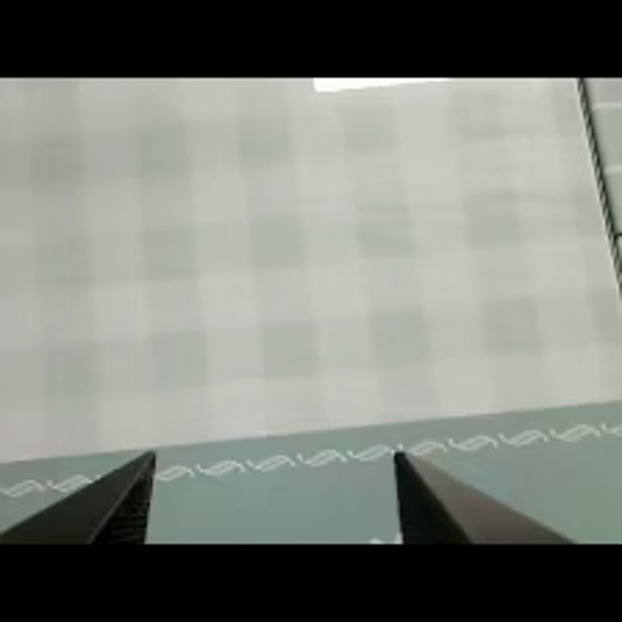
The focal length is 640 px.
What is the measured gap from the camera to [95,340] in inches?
18.22

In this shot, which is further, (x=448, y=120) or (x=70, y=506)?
(x=448, y=120)

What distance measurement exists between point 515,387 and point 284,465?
0.17m

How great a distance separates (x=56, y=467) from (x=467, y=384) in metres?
0.30

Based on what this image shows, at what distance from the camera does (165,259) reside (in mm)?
473

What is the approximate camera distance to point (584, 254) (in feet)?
1.55

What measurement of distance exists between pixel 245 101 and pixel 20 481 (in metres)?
0.33

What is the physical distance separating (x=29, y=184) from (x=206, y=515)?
280 mm

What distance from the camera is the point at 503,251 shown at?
0.47m

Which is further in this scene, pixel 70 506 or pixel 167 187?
pixel 167 187

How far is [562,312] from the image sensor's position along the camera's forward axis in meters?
0.46

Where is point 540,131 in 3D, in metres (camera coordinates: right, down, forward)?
(0.206, -0.164, 0.488)

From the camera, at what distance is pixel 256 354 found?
45.9cm

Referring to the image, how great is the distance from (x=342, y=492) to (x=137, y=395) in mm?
160

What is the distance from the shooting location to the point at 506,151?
1.589 ft

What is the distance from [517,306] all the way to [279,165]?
20.6 centimetres

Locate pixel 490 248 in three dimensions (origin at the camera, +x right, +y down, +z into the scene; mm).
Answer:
(163, -72, 472)

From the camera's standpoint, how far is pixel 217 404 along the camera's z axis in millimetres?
453

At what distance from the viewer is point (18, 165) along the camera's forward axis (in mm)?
484

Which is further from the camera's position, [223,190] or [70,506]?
[223,190]

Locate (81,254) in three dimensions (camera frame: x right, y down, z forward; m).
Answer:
(-0.140, -0.068, 0.474)
